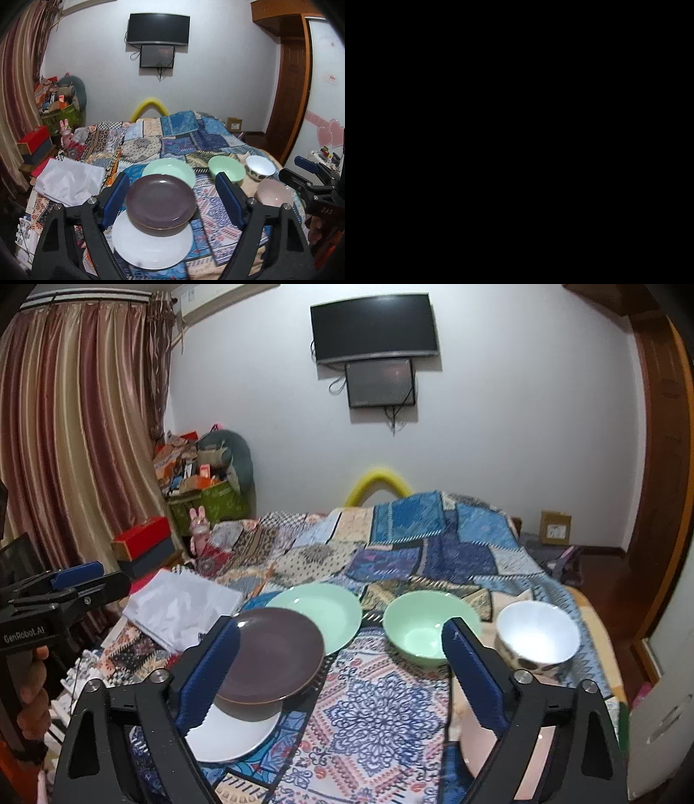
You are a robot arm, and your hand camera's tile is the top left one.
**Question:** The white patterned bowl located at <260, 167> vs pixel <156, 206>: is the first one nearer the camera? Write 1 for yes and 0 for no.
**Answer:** 0

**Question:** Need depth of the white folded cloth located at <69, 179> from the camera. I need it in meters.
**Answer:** 0.500

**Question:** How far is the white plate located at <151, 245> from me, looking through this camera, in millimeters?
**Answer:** 229

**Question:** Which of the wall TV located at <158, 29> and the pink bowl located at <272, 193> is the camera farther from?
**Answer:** wall TV

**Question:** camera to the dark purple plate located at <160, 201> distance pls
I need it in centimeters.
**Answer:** 33.6

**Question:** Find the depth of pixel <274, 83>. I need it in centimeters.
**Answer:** 168.9

